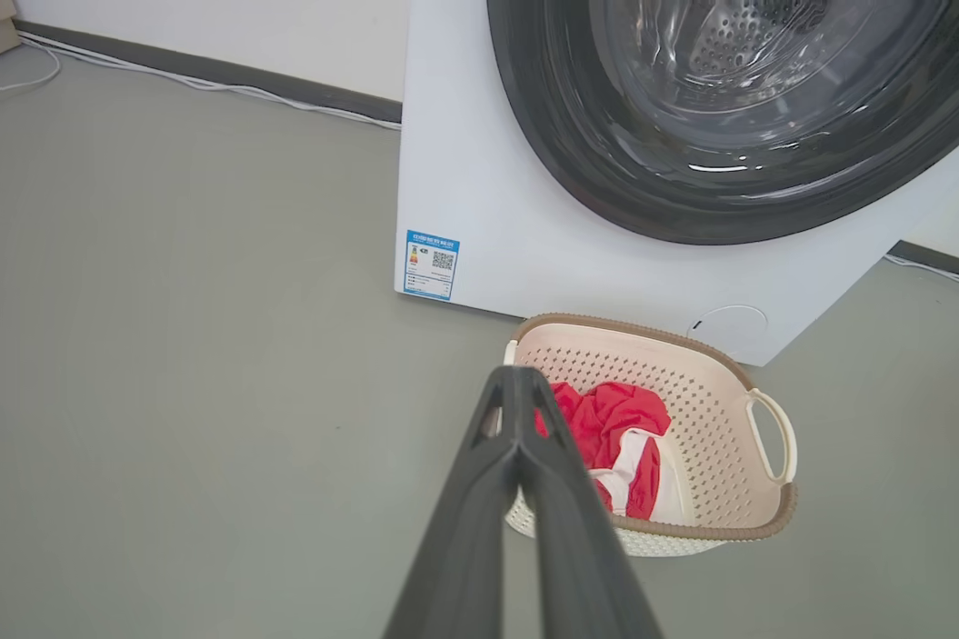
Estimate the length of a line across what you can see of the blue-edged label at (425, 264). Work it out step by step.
Real size ≈ 6.7 cm
Edge pixels: (404, 261), (455, 270)
Size in pixels = √((455 − 404)² + (270 − 261)²) = 52 px
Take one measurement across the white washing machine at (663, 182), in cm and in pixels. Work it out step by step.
Real size ≈ 61.7 cm
Edge pixels: (399, 182), (956, 182)
Size in pixels = 956 − 399 = 557 px
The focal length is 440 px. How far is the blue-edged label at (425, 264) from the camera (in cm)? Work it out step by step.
Depth = focal length × real size ÷ size in pixels = 440 × 6.7 ÷ 52 = 56.7 cm
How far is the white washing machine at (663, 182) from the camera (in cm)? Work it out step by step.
Depth = focal length × real size ÷ size in pixels = 440 × 61.7 ÷ 557 = 48.7 cm
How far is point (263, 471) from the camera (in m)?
0.460
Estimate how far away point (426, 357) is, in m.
0.597
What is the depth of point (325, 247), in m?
0.690
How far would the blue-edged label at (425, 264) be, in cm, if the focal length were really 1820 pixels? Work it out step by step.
Depth = focal length × real size ÷ size in pixels = 1820 × 6.7 ÷ 52 = 234.5 cm
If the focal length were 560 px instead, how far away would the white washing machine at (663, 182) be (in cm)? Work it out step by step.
Depth = focal length × real size ÷ size in pixels = 560 × 61.7 ÷ 557 = 62.0 cm
